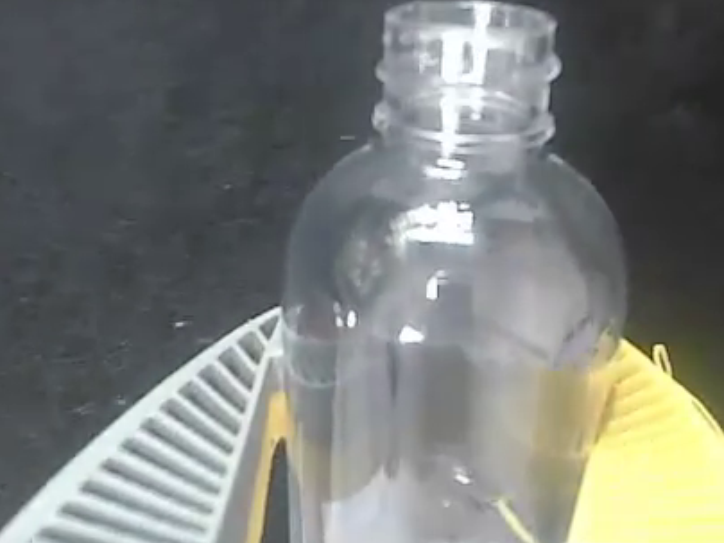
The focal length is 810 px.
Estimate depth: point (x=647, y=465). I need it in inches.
3.8 inches
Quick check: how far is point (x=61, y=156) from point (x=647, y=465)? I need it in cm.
9.9 centimeters
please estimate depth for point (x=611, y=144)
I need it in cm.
12.5 centimeters
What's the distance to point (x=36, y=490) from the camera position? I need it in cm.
16.6 centimeters
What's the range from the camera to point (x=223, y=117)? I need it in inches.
5.0 inches
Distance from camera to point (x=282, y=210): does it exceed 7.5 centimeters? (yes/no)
Yes
